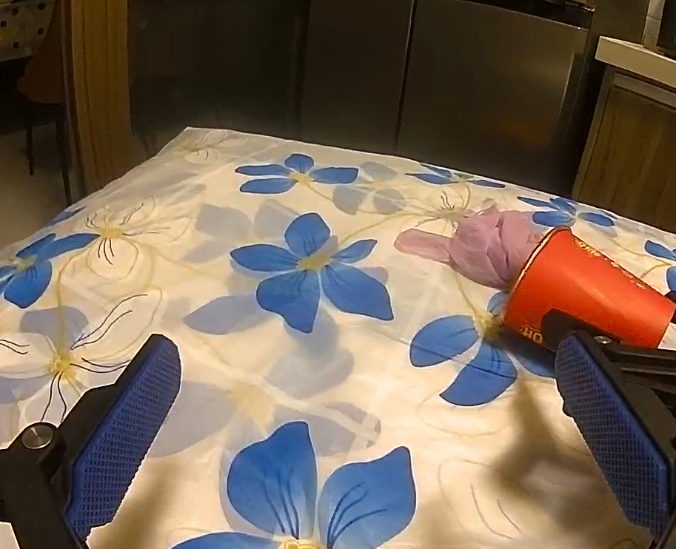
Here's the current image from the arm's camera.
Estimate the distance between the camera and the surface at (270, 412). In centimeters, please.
Around 18.9 cm.

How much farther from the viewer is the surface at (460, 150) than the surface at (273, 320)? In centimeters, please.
Around 67.0 cm.

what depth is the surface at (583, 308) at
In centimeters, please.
Around 20.7 cm.

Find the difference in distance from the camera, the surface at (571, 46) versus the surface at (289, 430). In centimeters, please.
Around 46.2 cm.

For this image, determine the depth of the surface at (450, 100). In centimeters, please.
Around 86.8 cm.

